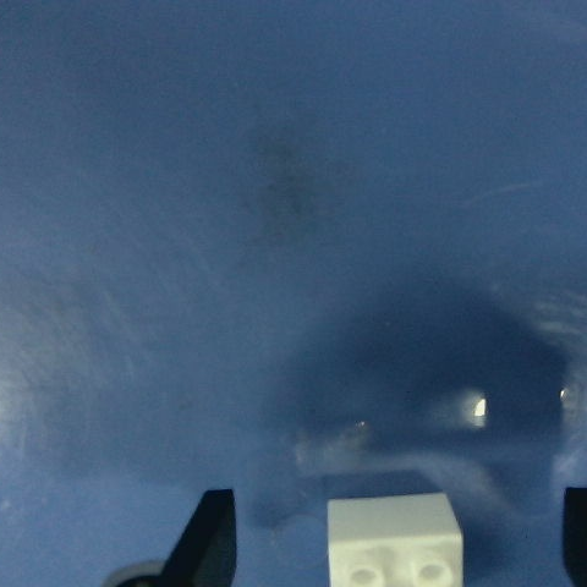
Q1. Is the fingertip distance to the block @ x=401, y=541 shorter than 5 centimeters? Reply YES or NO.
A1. YES

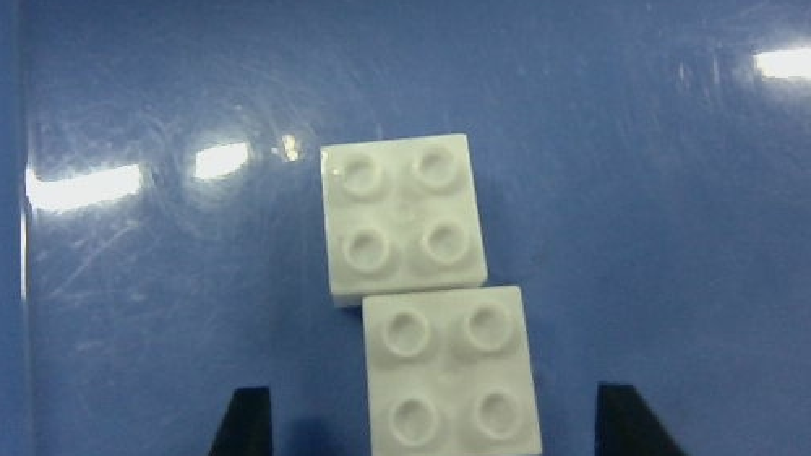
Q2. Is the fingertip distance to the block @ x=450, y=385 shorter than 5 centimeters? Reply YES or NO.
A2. YES

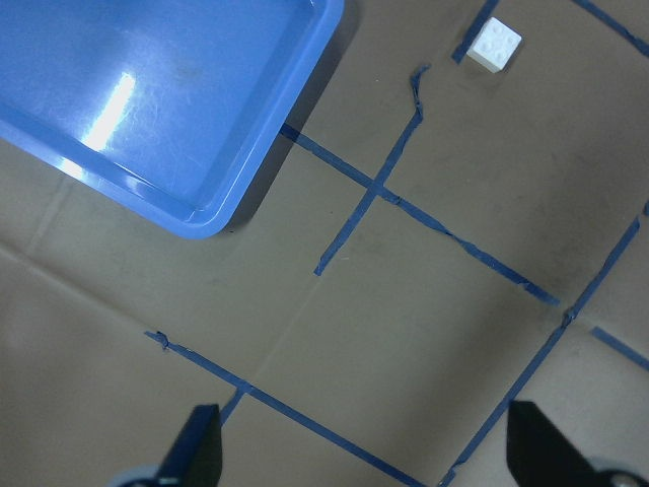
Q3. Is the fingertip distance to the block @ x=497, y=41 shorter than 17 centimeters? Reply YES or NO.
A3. NO

